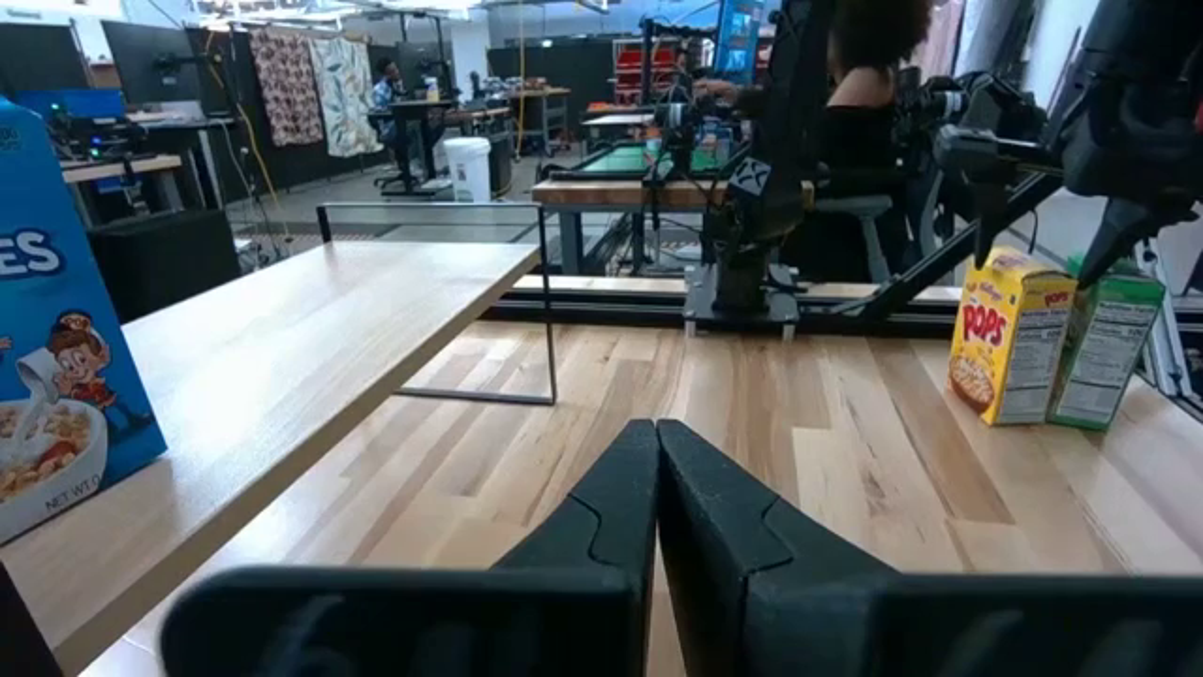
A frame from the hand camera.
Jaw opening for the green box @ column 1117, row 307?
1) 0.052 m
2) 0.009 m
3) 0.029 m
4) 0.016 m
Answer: 1)
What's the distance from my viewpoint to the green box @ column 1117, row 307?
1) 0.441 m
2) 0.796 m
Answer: 1)
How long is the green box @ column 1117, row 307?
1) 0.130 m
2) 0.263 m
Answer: 1)
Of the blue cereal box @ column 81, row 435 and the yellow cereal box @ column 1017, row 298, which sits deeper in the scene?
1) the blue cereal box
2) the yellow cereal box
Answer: 2)
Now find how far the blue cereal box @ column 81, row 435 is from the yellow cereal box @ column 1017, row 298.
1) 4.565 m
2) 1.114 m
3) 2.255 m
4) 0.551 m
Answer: 4)
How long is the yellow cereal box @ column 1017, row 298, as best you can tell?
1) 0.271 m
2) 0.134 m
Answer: 2)
